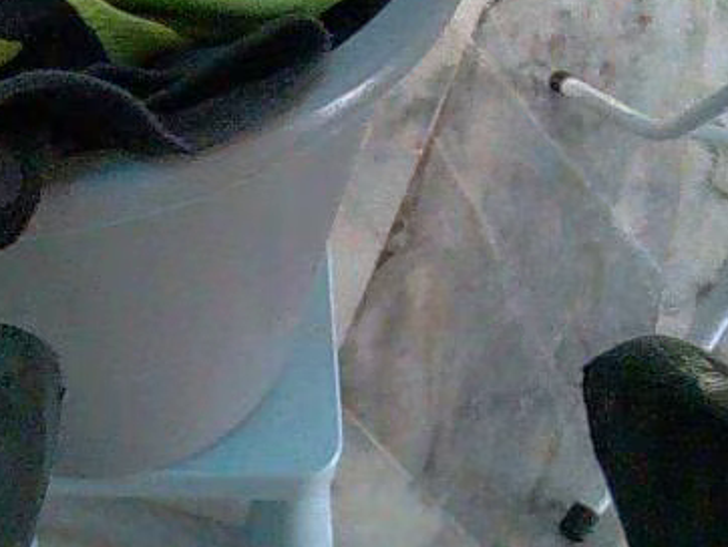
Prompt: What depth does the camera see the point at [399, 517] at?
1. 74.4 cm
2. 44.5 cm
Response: 1

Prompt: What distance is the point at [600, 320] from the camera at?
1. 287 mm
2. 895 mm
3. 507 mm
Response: 2

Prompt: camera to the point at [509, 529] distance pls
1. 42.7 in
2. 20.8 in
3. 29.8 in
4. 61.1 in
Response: 3

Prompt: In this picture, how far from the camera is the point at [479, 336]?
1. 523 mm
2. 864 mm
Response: 2

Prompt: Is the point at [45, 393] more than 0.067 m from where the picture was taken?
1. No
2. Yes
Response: 2

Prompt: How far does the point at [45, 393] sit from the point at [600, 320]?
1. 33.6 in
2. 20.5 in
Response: 1

